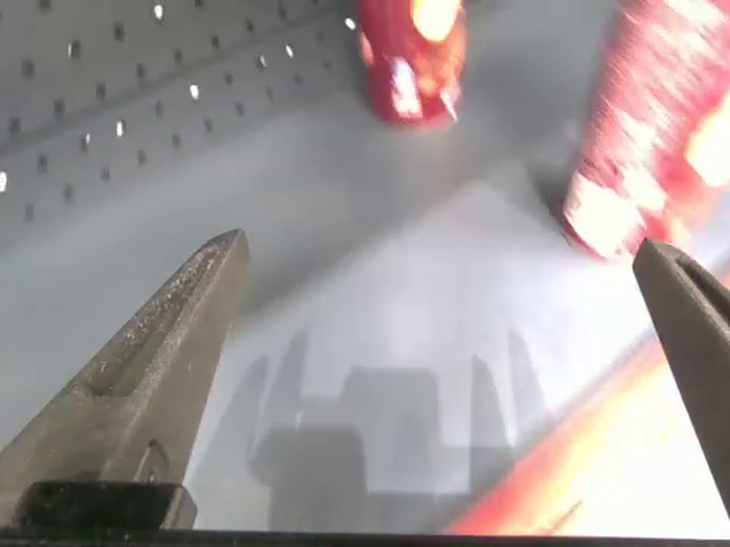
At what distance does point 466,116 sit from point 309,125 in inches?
4.44

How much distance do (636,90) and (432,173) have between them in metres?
0.143

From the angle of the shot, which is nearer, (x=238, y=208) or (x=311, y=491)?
(x=311, y=491)

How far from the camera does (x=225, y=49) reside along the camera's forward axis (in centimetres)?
32.9

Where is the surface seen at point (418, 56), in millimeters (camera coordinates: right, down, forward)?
(34, -136, 312)

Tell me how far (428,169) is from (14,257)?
9.83 inches

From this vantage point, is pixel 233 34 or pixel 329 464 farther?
pixel 233 34

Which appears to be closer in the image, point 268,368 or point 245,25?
point 268,368

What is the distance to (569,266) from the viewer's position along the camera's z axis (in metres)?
0.264

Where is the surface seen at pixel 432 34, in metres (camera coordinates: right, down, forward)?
(0.042, -0.146, 0.301)

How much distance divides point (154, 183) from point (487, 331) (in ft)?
0.762

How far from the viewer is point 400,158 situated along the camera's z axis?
33.1 centimetres

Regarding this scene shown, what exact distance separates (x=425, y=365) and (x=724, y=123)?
15.9 centimetres

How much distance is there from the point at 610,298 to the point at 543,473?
10.2 cm

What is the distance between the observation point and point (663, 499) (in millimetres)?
198

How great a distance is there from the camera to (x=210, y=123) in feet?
1.165

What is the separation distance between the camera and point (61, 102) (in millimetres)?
295

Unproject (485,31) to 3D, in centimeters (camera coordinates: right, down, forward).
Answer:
(10.3, -20.6, 41.6)

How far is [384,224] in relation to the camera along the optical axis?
0.293m

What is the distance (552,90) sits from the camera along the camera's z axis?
1.213 feet

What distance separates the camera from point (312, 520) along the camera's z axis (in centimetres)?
19.2
